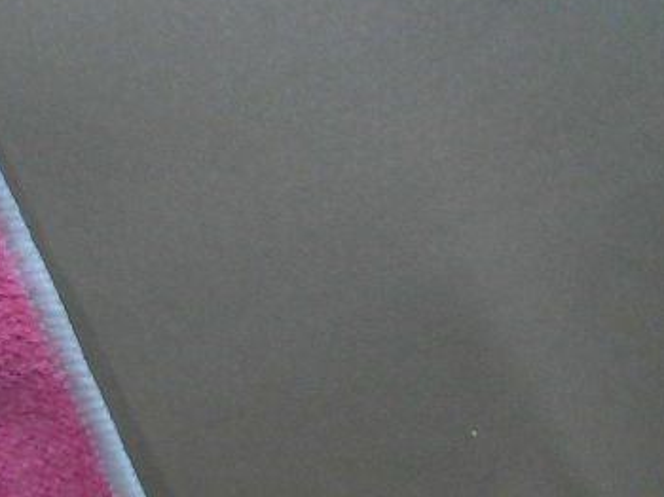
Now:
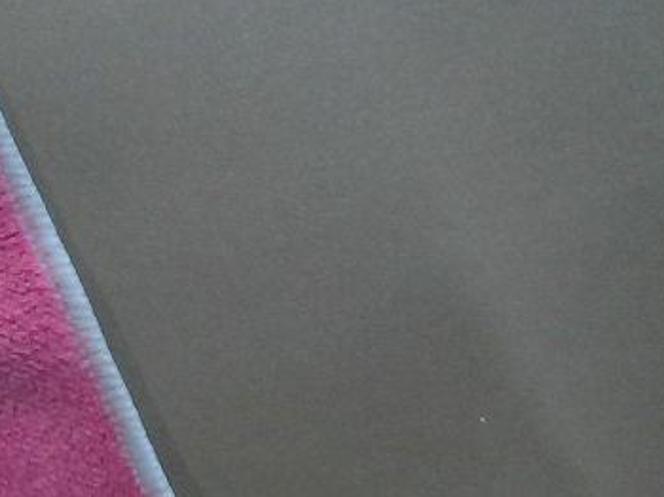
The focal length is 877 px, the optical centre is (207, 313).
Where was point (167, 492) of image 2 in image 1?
out of view
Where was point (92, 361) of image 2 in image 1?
[67, 371]
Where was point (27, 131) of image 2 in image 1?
[0, 131]
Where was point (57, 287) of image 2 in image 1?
[31, 294]
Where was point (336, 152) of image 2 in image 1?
[323, 154]
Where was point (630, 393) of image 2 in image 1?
[627, 405]
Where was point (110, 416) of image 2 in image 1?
[86, 429]
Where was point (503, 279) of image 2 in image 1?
[496, 287]
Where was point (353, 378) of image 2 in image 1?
[340, 389]
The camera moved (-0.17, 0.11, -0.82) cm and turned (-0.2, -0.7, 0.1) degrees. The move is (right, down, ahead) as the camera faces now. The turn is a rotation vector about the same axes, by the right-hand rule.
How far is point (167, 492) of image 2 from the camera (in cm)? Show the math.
Match in image 1: out of view, so can't triangulate
Depth by eye ≈ 19.3 cm
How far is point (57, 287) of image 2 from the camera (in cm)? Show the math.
Match in image 1: (31, 294)
Lens distortion: small
Corrected for the turn = (31, 294) rotated by (0.2, 0.7, -0.1) degrees = (42, 291)
Parallax in x = 42 - 57 = -15 px
Pixels from centre = 42 - 207 = -165 px
Depth = (focal length * move right - pixels from centre * move ahead) / parallax = (877 * (-0.17) - (-165) * (-0.82)) / (-15) = (-149.09 - 135.3) / (-15) = -284.39 / (-15) = 19.0 cm
